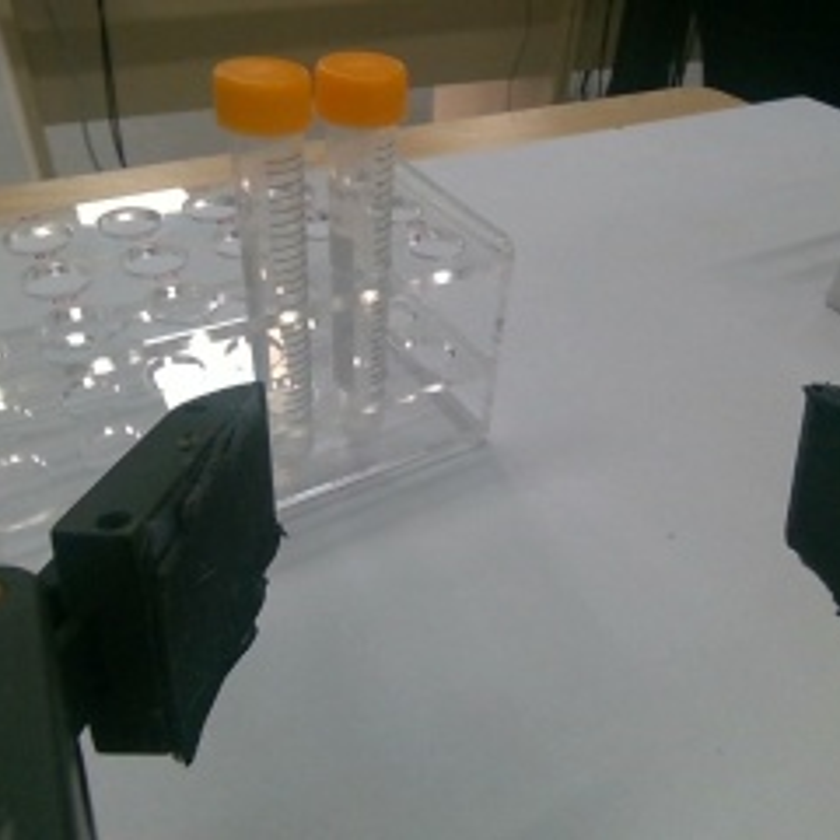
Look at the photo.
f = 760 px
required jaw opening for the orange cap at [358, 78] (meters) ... 0.019
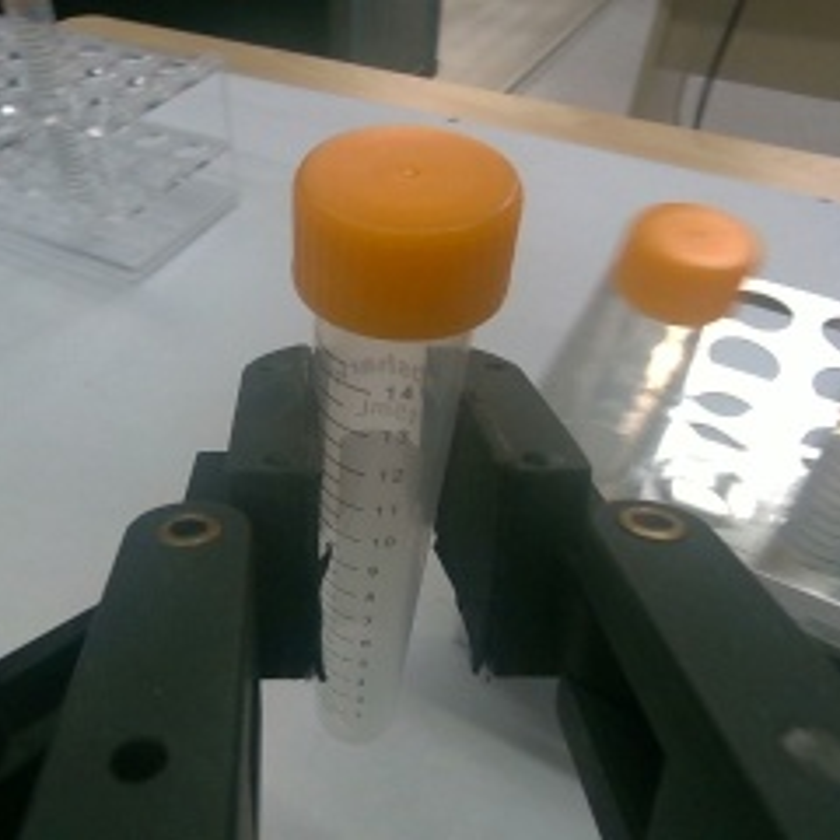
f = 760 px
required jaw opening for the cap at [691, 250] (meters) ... 0.019
